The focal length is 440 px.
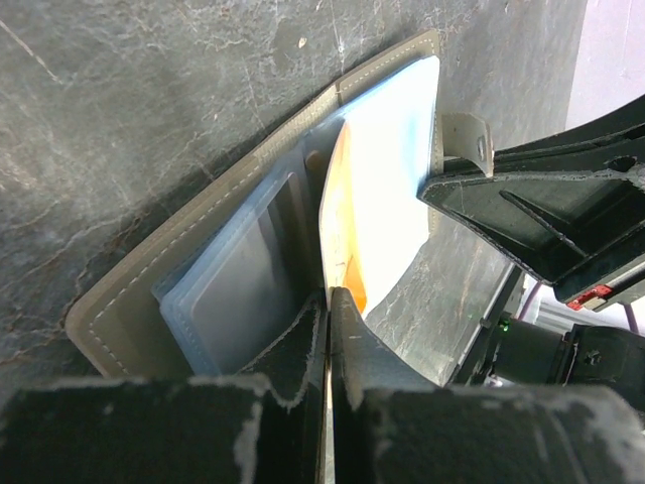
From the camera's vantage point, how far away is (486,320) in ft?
1.371

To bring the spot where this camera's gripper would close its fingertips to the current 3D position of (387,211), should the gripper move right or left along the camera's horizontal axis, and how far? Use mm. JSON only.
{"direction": "right", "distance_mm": 24}

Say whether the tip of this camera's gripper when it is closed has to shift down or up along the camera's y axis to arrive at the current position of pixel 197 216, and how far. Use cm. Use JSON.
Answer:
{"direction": "up", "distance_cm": 2.5}

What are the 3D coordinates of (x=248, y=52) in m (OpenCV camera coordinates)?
(-0.018, -0.047, 0.109)

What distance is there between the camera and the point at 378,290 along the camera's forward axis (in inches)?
7.65

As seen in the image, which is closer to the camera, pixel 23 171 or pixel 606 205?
pixel 23 171

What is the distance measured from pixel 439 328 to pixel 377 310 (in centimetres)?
11.4

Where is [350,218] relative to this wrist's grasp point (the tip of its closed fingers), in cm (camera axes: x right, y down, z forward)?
(0.8, -2.7, 0.6)

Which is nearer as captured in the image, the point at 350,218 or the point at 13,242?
the point at 13,242

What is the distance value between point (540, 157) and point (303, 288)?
11.8 centimetres

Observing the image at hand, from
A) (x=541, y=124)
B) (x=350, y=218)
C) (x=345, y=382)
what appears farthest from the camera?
(x=541, y=124)

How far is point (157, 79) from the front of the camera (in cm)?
9.2

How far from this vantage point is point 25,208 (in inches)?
3.08

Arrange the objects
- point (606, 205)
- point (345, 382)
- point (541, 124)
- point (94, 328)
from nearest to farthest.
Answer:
point (345, 382) < point (94, 328) < point (606, 205) < point (541, 124)

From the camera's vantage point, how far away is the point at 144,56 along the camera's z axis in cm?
8.8

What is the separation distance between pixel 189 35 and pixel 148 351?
0.239ft

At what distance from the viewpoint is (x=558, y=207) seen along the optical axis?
0.185 m

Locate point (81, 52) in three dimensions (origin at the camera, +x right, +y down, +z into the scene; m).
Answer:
(-0.043, -0.034, 0.079)

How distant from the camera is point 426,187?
0.637ft

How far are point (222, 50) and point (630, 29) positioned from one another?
1.782 feet

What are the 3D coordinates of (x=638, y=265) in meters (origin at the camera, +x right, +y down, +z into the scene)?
(0.132, 0.010, 0.176)

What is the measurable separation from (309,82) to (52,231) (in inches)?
3.19

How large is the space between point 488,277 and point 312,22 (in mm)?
319

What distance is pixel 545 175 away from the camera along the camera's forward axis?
174 mm

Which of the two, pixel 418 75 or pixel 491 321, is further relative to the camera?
pixel 491 321

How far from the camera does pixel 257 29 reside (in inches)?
4.31

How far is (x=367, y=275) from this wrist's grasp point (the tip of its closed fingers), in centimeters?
3.5
